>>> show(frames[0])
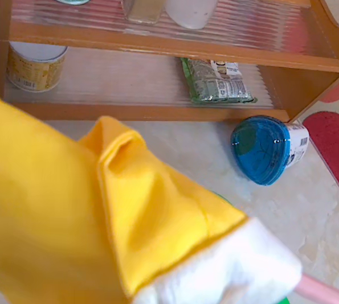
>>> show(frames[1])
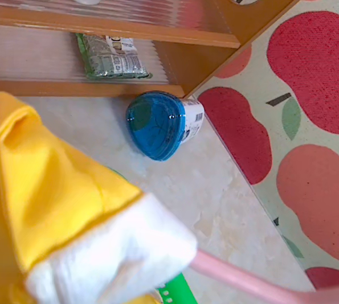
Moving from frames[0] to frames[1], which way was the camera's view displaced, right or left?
right

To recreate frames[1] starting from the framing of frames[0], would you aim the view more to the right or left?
right

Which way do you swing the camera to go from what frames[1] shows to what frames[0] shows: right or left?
left

